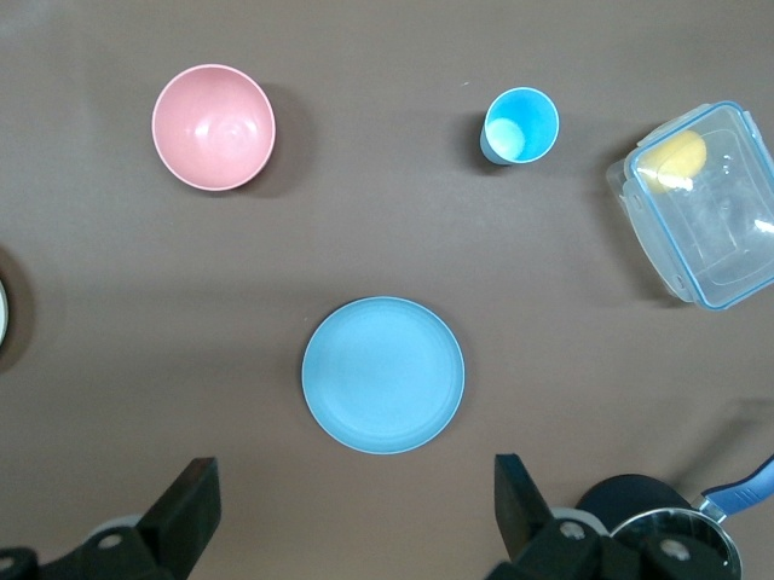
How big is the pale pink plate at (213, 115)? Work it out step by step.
Physical size: about 13.4 cm
Edge pixels: (214, 64), (214, 190)
Apparent size = 190 - 64 = 126 px
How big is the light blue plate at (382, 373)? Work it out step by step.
Physical size: about 19.9 cm
Edge pixels: (302, 375), (463, 375)
Apparent size = 463 - 302 = 161 px
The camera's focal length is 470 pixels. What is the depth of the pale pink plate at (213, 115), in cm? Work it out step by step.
Distance from the camera = focal length * physical size / apparent size = 470 * 13.4 / 126 = 50.0 cm
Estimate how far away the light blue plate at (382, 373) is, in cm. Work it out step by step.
Distance from the camera = focal length * physical size / apparent size = 470 * 19.9 / 161 = 58.1 cm
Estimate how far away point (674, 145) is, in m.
0.503
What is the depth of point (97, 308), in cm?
57.8
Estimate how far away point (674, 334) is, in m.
0.588
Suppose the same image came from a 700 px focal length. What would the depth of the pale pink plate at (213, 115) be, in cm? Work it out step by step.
Distance from the camera = focal length * physical size / apparent size = 700 * 13.4 / 126 = 74.4 cm
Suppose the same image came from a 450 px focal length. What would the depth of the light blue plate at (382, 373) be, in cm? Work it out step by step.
Distance from the camera = focal length * physical size / apparent size = 450 * 19.9 / 161 = 55.6 cm
